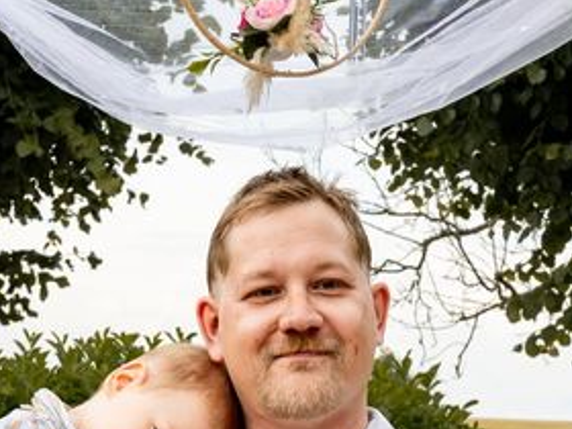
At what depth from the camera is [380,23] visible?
3848 millimetres

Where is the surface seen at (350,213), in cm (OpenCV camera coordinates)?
(13, 0, 349)

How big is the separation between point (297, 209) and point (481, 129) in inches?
169

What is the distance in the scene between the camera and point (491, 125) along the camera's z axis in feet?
24.9

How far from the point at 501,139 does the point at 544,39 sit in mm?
4092

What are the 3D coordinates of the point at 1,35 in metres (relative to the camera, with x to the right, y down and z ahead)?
(-1.35, -0.85, 8.33)

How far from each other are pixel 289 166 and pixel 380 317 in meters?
0.39

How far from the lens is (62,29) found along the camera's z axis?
4.03 metres

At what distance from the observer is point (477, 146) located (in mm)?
7727

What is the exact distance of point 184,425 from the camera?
339 cm

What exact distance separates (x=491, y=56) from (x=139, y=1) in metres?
0.90

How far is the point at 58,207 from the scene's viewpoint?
9508 mm

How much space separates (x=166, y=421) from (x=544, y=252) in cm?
522

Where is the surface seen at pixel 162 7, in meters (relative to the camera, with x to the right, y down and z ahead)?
(-0.29, -0.49, 4.11)

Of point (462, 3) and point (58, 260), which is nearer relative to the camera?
point (462, 3)

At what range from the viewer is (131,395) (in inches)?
134

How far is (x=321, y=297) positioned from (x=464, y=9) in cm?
76

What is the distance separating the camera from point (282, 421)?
11.1 feet

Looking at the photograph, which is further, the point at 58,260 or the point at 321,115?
the point at 58,260

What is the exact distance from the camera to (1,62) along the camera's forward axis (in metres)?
8.29
